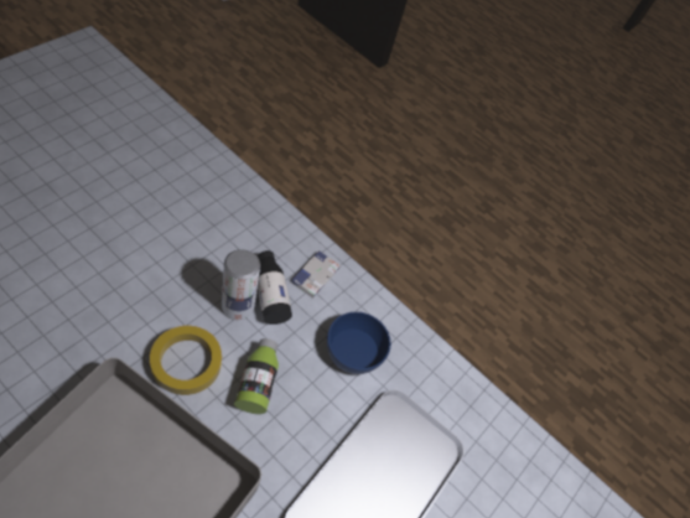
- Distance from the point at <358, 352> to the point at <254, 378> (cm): 18.9
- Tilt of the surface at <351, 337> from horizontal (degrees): 0
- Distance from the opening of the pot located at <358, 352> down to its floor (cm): 3.9
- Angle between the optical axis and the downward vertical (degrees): 36
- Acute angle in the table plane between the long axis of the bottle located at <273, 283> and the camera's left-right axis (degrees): 76
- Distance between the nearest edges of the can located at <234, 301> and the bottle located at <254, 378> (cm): 5.5
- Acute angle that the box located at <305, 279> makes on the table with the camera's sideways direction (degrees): 56
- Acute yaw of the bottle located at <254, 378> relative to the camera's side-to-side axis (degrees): 80
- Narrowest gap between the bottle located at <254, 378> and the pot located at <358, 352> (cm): 7.8
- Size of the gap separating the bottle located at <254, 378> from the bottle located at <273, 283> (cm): 3.9
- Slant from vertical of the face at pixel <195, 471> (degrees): 90
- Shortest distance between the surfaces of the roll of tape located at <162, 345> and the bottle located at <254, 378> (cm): 3.7
